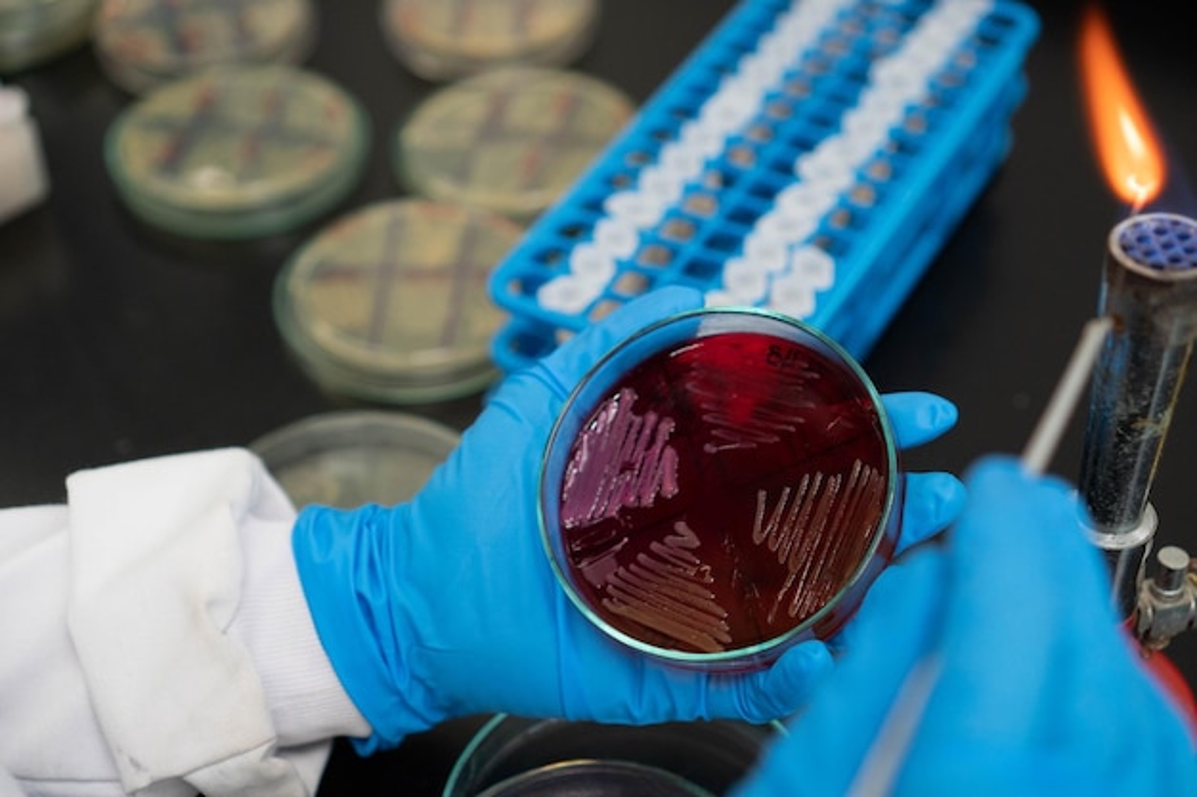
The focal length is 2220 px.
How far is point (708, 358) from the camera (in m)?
0.589
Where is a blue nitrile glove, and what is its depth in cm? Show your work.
Position in the image: (501, 593)
Endpoints: (318, 616), (960, 490)
Size in pixels = sqrt((960 - 318)**2 + (616 - 490)**2) = 654 px
Real size ~ 18.1 cm
Distance = focal length * real size / size in pixels = 2220 * 18.1 / 654 = 61.4 cm
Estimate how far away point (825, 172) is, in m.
0.744
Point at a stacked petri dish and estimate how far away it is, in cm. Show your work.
Position in the image: (238, 151)
Endpoints: (108, 167), (368, 134)
Size in pixels = sqrt((368 - 108)**2 + (167 - 134)**2) = 262 px
Real size ~ 9.8 cm
Distance = focal length * real size / size in pixels = 2220 * 9.8 / 262 = 83.0 cm
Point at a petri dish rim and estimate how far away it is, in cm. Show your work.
Position in the image: (645, 348)
Endpoints: (672, 318), (760, 666)
Size in pixels = sqrt((760 - 672)**2 + (666 - 318)**2) = 359 px
Real size ~ 9.3 cm
Distance = focal length * real size / size in pixels = 2220 * 9.3 / 359 = 57.5 cm
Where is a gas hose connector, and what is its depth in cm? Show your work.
Position in the image: (1167, 599)
Endpoints: (1155, 648), (1180, 549)
Size in pixels = sqrt((1180 - 1155)**2 + (648 - 549)**2) = 102 px
Real size ~ 2.6 cm
Distance = focal length * real size / size in pixels = 2220 * 2.6 / 102 = 56.6 cm
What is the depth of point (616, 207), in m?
0.737
